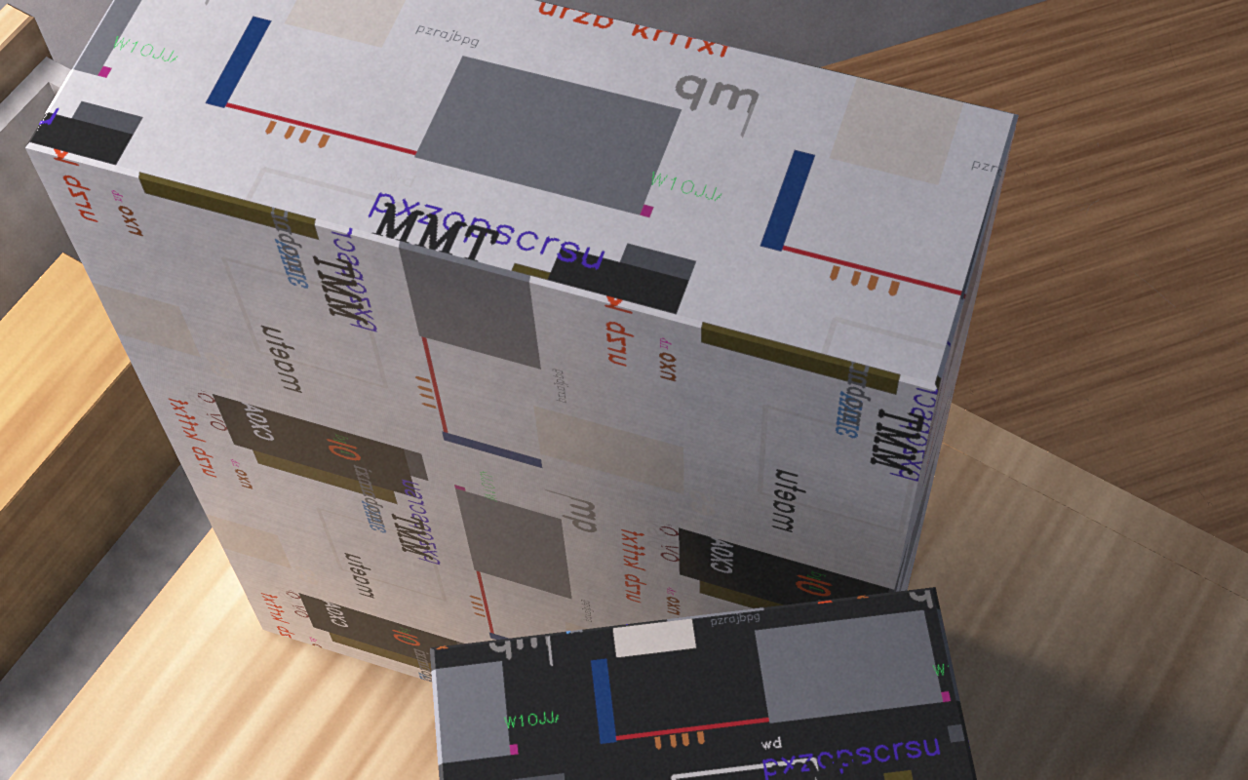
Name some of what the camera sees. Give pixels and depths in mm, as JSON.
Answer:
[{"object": "box", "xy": [524, 306], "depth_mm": 330}]

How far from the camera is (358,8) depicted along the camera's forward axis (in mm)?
352

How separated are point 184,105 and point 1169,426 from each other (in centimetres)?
72.7

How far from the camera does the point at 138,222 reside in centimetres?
34.9

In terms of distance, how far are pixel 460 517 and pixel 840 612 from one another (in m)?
0.106

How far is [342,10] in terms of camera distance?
13.84 inches

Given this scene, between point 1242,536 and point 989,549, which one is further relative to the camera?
point 1242,536

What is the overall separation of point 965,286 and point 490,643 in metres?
0.102

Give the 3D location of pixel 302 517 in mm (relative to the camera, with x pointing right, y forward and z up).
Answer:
(-74, 446, -29)

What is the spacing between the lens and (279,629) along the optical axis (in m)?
0.522

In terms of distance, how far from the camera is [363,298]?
346mm

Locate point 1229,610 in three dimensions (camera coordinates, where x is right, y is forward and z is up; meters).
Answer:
(0.163, 0.521, -0.059)

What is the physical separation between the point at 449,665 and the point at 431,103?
98mm

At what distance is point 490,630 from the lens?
469 mm

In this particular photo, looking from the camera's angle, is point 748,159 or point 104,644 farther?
point 104,644

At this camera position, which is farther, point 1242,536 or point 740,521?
point 1242,536

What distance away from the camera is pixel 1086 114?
107.3 centimetres

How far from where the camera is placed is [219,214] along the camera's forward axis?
1.106ft
